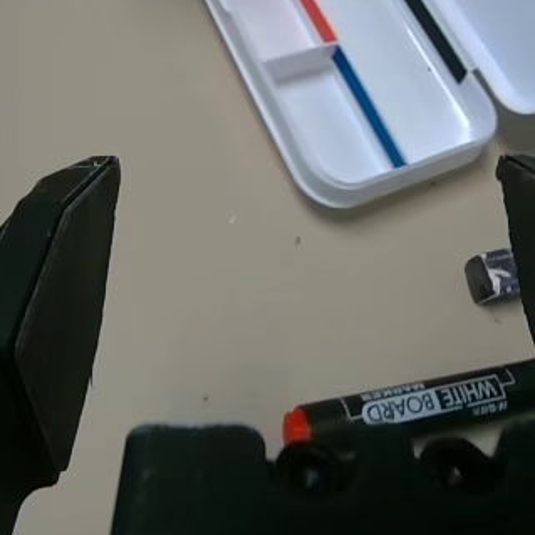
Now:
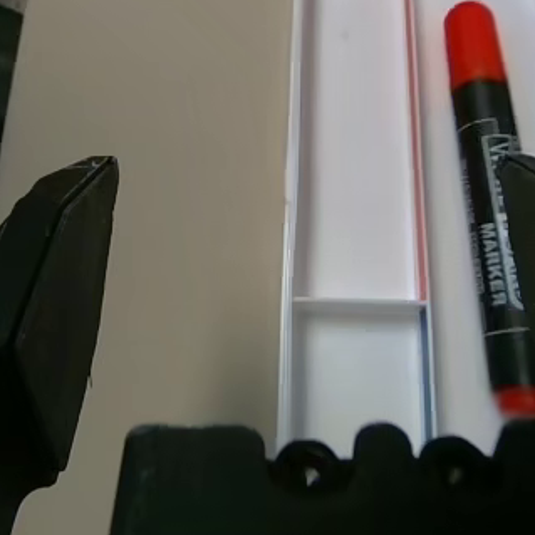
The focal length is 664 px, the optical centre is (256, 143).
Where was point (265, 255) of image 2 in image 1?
[54, 85]
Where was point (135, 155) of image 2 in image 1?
out of view
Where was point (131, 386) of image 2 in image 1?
out of view
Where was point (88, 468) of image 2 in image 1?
out of view
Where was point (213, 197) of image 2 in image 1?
[11, 49]
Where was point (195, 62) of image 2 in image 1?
out of view
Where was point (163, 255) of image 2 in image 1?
out of view
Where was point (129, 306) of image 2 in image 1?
out of view
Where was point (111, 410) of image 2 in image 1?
out of view
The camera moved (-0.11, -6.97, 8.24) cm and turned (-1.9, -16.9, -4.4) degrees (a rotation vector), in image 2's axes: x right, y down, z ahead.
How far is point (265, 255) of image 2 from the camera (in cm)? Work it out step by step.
Same point in image 1: (54, 85)
Lens distortion: small
With the camera's turn undone = (54, 85) rotated by (1.9, 16.9, 4.4) degrees = (261, 58)
Disparity in y = 58 - 255 = -197 px
Pixels from centre = 58 - 143 = -85 px
Depth = (focal length * move down - pixels from centre * move ahead) / disparity = (664 * (-6.97) - (-85) * 8.24) / (-197) = (-4628.08 - (-700.4)) / (-197) = -3927.68 / (-197) = 19.9 cm
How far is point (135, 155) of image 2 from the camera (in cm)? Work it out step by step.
Same point in image 1: out of view, so can't triangulate
Estimated depth ≈ 21.6 cm
